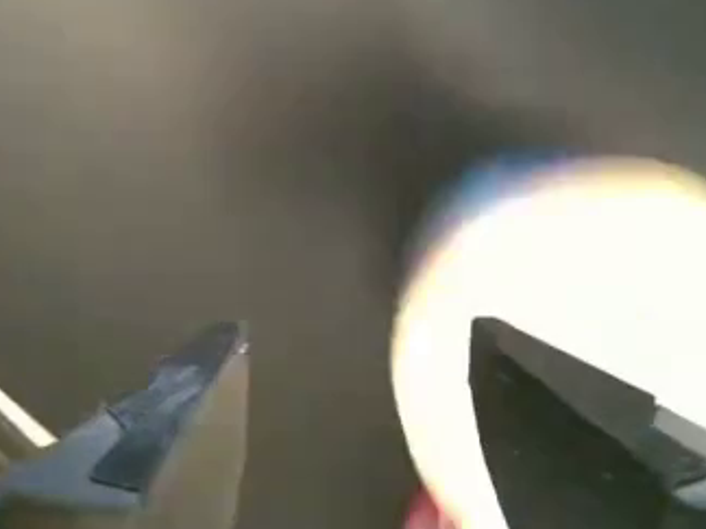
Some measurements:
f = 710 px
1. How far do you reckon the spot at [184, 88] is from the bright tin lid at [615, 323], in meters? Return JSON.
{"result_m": 0.121}
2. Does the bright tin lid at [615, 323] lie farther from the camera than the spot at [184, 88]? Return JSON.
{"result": false}
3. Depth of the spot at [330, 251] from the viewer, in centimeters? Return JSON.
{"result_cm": 19.9}
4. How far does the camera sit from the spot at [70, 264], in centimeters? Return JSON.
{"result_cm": 20.5}
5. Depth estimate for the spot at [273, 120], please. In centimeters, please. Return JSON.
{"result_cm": 18.7}
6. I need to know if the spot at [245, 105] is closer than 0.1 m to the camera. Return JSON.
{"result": false}
